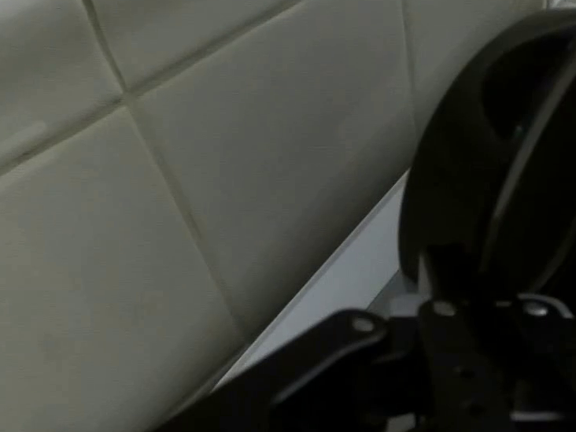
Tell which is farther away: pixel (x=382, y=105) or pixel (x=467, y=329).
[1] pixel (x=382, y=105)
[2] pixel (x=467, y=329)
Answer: 1
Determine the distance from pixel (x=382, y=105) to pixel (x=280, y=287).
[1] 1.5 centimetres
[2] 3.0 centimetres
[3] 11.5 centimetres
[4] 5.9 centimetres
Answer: 3
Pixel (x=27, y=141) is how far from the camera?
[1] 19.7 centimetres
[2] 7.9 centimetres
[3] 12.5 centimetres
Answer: 1
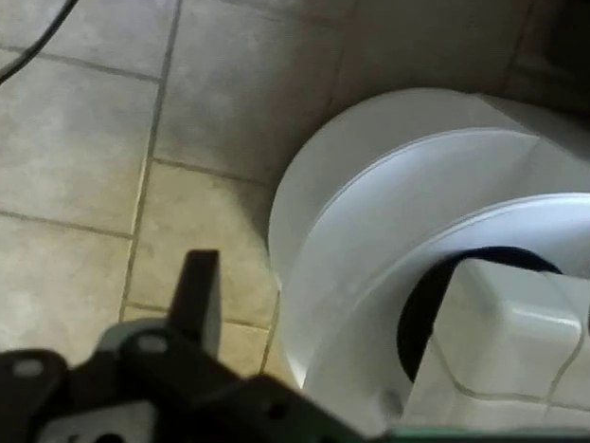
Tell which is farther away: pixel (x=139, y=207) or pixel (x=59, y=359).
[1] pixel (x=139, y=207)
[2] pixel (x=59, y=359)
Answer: 1
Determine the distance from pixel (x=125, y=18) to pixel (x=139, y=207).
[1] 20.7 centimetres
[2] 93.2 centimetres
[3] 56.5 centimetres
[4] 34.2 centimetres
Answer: 4
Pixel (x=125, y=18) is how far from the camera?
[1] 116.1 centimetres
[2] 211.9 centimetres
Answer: 1
